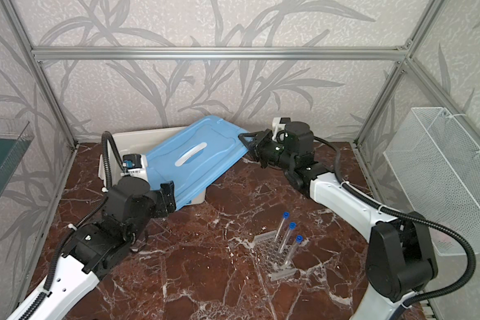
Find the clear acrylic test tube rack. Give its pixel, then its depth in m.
(280, 265), 0.902 m
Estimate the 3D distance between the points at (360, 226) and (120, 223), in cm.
42.6
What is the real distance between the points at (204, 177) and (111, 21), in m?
0.552
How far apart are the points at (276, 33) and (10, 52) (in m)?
0.803
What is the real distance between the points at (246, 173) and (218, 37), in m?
0.484
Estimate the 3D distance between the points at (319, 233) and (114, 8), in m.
0.935
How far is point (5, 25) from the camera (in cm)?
86.2
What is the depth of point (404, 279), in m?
0.485
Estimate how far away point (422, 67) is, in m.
0.929
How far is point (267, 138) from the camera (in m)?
0.790
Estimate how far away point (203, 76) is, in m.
1.060
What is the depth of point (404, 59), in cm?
96.9
